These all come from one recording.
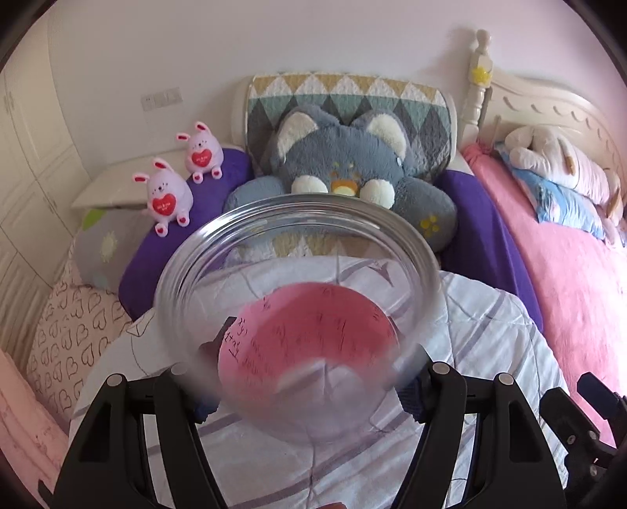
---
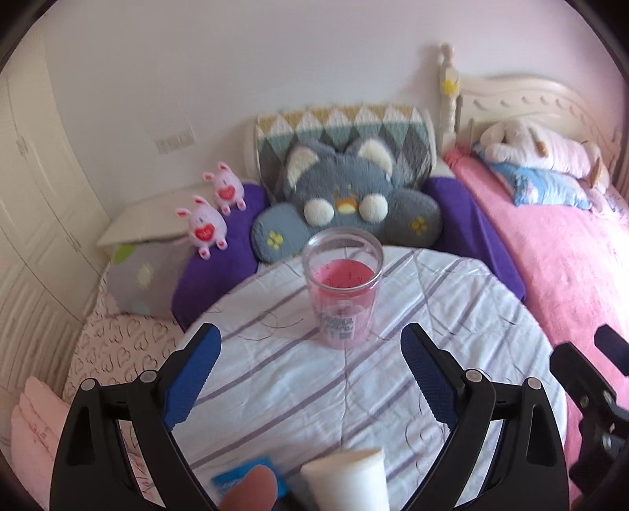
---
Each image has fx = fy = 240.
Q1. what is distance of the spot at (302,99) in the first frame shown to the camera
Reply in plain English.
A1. That's 624mm.

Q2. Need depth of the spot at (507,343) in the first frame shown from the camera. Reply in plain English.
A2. Roughly 160mm from the viewpoint.

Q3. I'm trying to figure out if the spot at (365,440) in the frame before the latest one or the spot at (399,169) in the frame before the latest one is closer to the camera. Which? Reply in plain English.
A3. The nearer one is the spot at (365,440) in the frame before the latest one.

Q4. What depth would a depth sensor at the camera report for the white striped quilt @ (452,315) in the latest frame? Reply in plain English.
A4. Its depth is about 267mm.

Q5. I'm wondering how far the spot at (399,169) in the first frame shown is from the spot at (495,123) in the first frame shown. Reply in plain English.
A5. I get 571mm.

